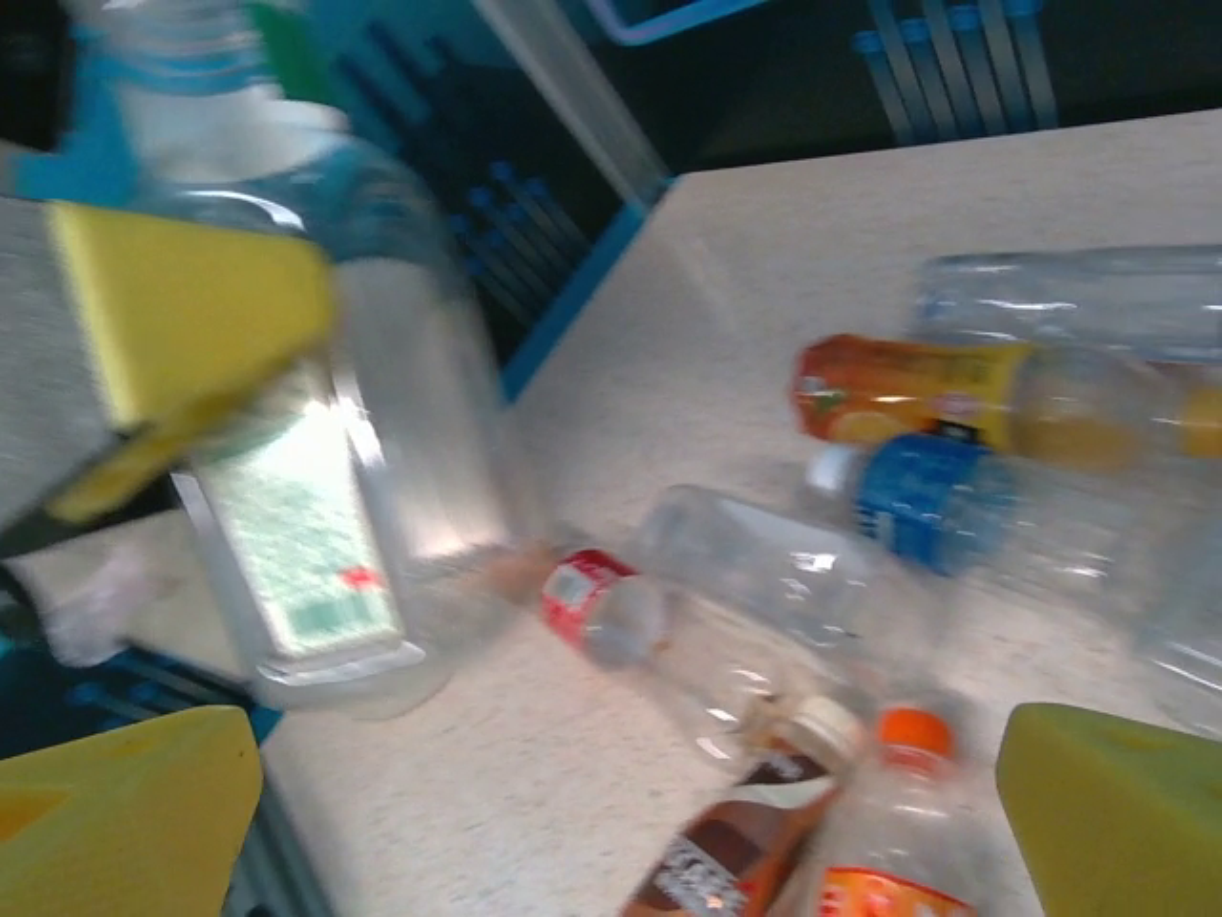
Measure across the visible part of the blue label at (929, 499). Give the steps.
Real span: about 6.4 cm
Edges: (861, 477), (999, 523)
Apparent span = sqrt((999 - 861)^2 + (523 - 477)^2) = 145 px
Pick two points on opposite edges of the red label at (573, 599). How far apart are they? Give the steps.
Real span: about 5.4 cm
Edges: (552, 627), (608, 555)
Apparent span = sqrt((608 - 552)^2 + (627 - 555)^2) = 91 px
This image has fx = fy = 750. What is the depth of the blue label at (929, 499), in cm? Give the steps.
Distance = focal length * real span / apparent span = 750 * 6.4 / 145 = 33.1 cm
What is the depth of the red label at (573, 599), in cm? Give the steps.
Distance = focal length * real span / apparent span = 750 * 5.4 / 91 = 44.5 cm
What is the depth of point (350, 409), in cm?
13.6
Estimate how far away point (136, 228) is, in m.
0.12
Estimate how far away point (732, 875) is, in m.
0.30
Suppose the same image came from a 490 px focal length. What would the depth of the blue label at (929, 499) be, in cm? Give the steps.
Distance = focal length * real span / apparent span = 490 * 6.4 / 145 = 21.6 cm
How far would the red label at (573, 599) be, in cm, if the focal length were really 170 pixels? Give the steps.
Distance = focal length * real span / apparent span = 170 * 5.4 / 91 = 10.1 cm
